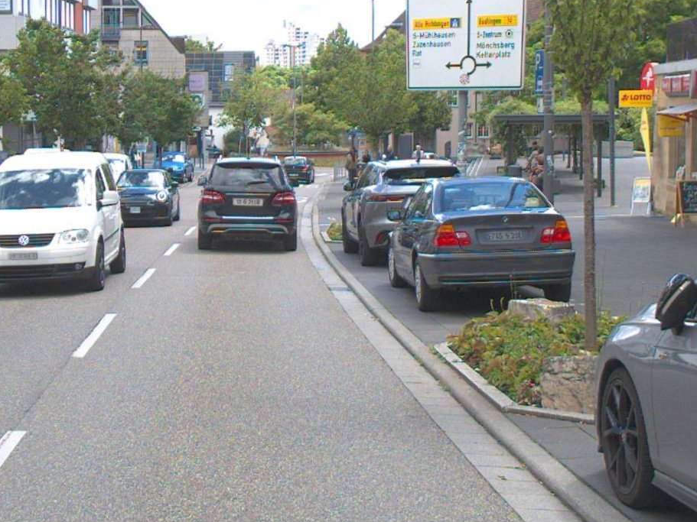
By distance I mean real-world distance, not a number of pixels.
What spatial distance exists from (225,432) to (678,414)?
3019 millimetres

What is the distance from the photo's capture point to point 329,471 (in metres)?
6.73

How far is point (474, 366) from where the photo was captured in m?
10.0

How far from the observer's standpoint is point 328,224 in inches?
1252

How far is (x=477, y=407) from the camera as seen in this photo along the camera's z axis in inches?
342

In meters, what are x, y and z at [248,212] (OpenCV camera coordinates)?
(-1.85, -0.86, 22.67)

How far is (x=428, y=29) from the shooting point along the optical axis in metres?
24.4

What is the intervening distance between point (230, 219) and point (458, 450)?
51.5 feet

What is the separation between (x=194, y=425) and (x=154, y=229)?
22.3 m

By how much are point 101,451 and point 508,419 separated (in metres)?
2.71

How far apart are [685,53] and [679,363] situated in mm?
25867

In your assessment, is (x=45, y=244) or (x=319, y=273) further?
(x=319, y=273)

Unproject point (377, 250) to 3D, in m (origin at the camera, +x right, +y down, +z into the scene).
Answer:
(0.46, -0.17, 19.75)

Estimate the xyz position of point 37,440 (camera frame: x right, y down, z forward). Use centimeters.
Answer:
(-183, 101, 721)

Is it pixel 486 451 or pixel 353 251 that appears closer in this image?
pixel 486 451

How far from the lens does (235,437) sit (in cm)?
747

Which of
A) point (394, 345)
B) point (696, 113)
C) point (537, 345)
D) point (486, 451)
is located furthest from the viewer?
point (696, 113)

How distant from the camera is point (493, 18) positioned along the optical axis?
2354cm

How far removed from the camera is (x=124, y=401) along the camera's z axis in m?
8.54

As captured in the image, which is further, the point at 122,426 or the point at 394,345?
the point at 394,345

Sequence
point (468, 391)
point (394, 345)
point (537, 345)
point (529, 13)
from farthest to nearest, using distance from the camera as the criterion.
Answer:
point (529, 13) > point (394, 345) > point (537, 345) > point (468, 391)

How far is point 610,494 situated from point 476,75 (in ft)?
59.5

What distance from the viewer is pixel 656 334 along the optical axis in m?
5.86
